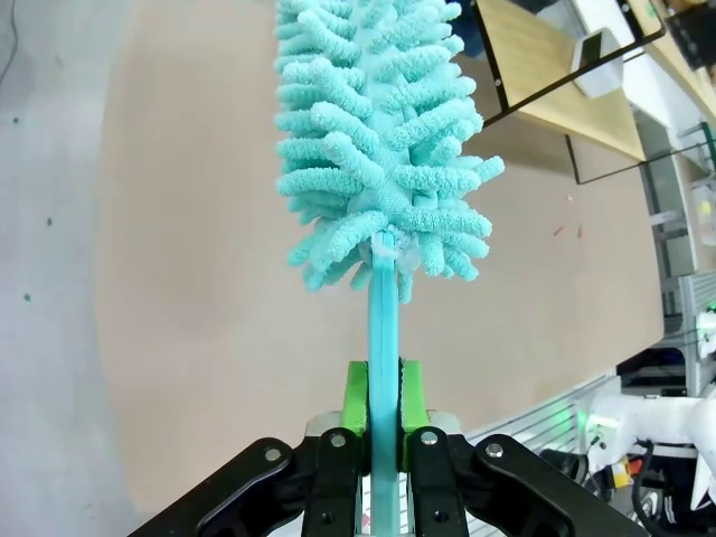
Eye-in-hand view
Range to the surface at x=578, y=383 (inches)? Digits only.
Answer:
25.7
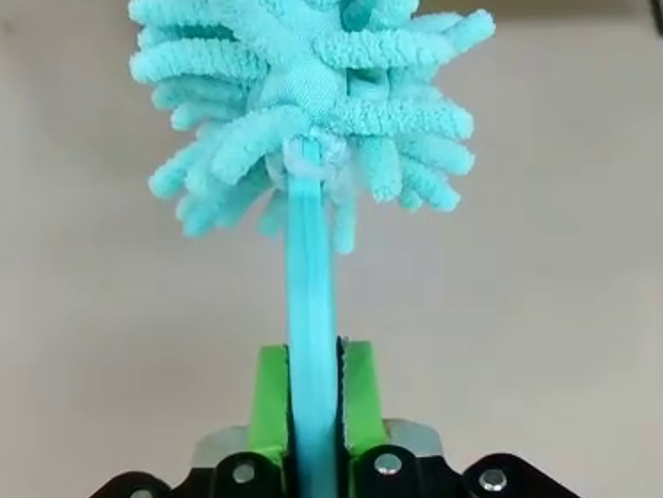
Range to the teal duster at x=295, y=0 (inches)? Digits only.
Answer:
4.3
